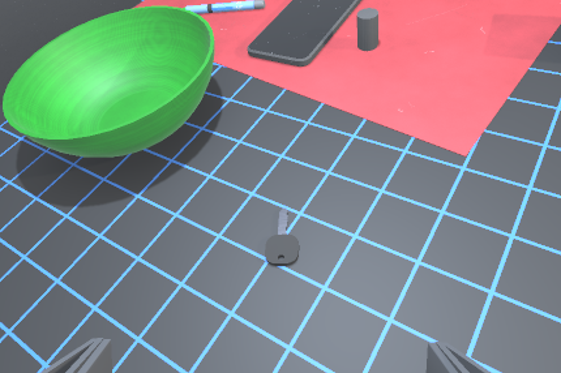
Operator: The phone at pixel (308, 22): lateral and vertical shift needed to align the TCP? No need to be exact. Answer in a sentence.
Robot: To line the gripper up with the phone at pixel (308, 22), it should move 0.04m right and 0.17m up.
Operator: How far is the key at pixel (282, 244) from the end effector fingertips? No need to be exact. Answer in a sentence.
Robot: The straight-line distance between the gripper tips and the key at pixel (282, 244) is 0.15m.
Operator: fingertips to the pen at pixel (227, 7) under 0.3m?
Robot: no
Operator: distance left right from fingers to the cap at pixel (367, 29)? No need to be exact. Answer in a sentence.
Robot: The left/right gap between the gripper fingers and the cap at pixel (367, 29) measures 0.08m right.
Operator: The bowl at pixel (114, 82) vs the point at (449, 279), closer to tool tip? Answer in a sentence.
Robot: If you compare the bowl at pixel (114, 82) and the point at (449, 279), the one nearest the gripper jaws is the point at (449, 279).
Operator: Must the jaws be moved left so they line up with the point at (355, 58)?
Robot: no
